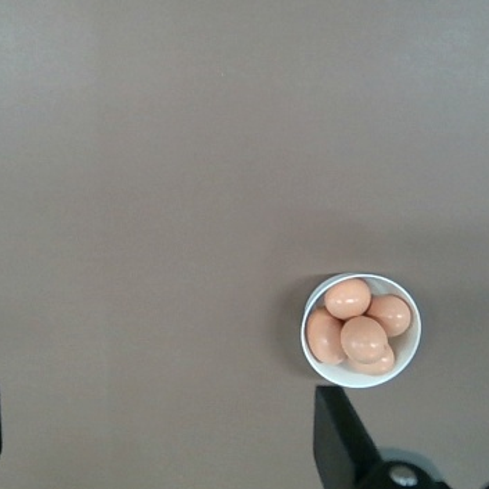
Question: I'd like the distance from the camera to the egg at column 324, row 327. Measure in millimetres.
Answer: approximately 526 mm

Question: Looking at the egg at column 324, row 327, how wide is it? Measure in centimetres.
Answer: approximately 3.2 cm

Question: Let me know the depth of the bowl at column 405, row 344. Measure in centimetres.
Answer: approximately 53.1 cm

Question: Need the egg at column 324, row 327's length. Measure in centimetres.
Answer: approximately 5.5 cm

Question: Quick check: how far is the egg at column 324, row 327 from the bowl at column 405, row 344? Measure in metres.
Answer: approximately 0.084 m

